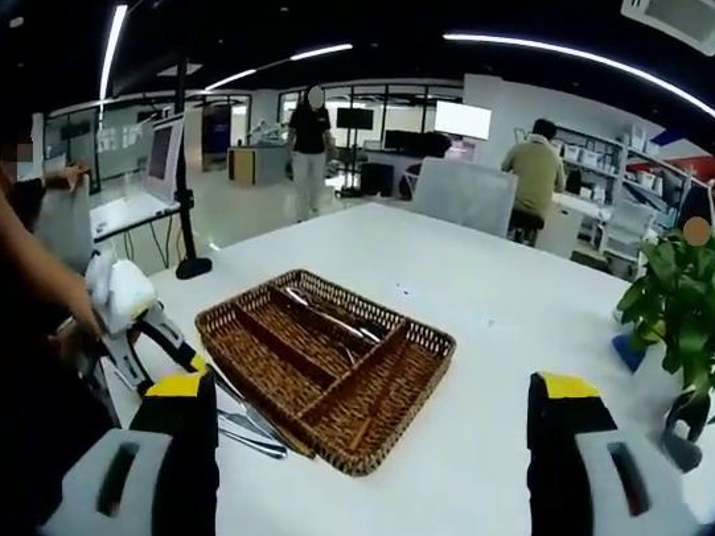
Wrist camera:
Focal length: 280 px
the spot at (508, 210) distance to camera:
3 feet
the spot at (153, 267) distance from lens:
7 feet
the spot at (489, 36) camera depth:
8 feet
